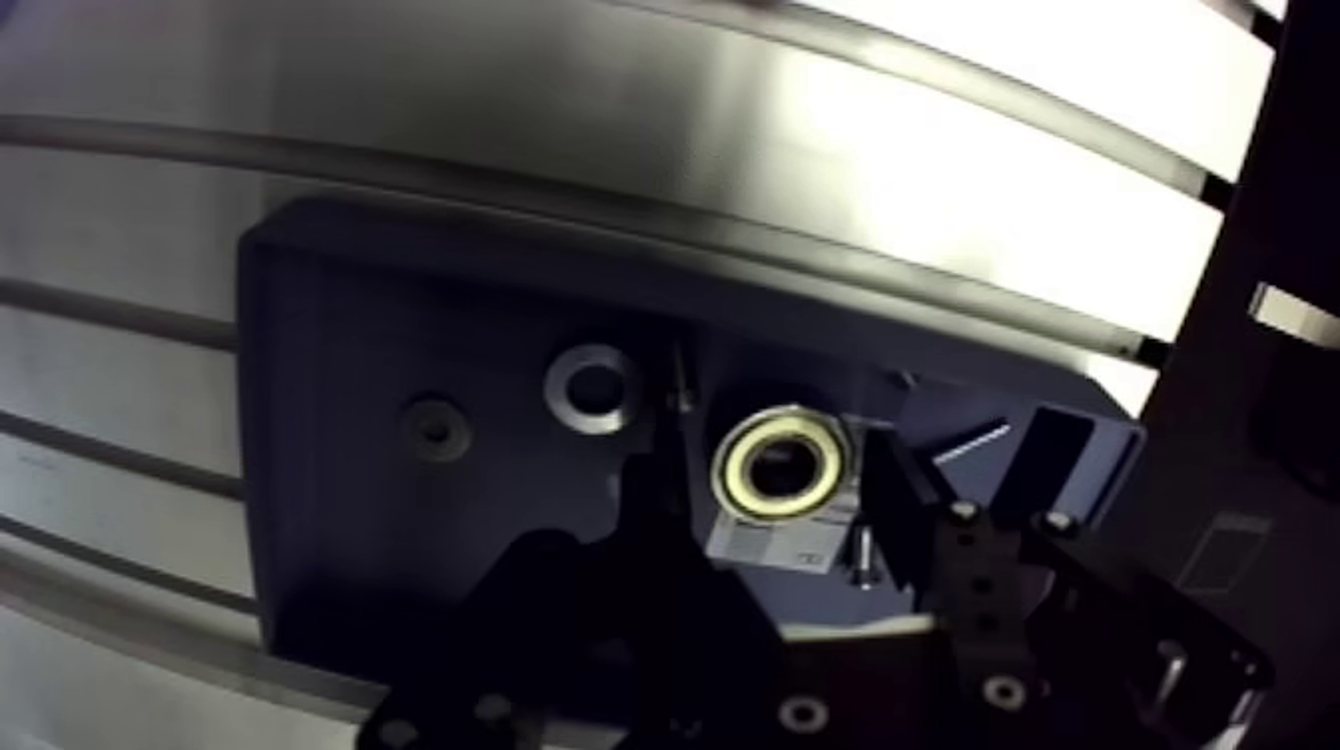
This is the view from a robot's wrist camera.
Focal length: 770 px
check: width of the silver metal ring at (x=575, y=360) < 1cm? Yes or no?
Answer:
No
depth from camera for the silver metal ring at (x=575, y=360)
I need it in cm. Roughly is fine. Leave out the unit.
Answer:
17
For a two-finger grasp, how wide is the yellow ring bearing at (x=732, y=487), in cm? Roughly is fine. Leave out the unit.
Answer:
3
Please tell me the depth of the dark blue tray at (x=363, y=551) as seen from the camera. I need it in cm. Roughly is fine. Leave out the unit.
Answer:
20
